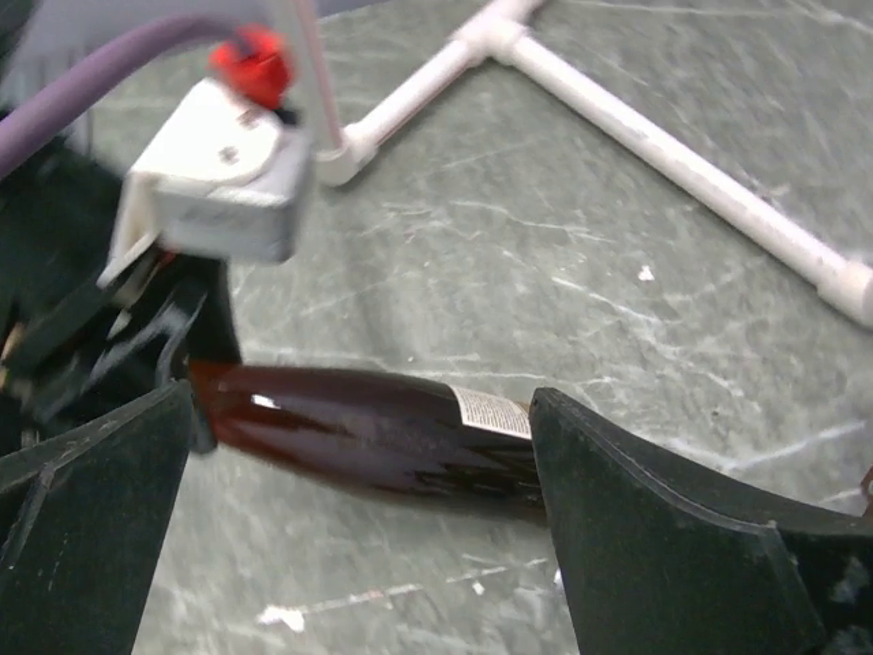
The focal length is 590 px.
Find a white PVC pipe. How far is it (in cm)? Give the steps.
Position in the image: (778, 235)
Edges: (513, 45), (835, 275)
Size in pixels = √((835 - 513)² + (275 - 45)²) = 396 px
True size ≈ 30.0 cm
Depth = focal length × true size / size in pixels = 590 × 30.0 / 396 = 44.7 cm
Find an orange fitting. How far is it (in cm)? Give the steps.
Position in the image: (257, 74)
Edges: (224, 43), (290, 82)
Size in pixels = √((290 - 224)² + (82 - 43)²) = 77 px
True size ≈ 2.3 cm
Depth = focal length × true size / size in pixels = 590 × 2.3 / 77 = 17.6 cm
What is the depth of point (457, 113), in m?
0.512
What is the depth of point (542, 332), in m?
0.444
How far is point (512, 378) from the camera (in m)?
0.435
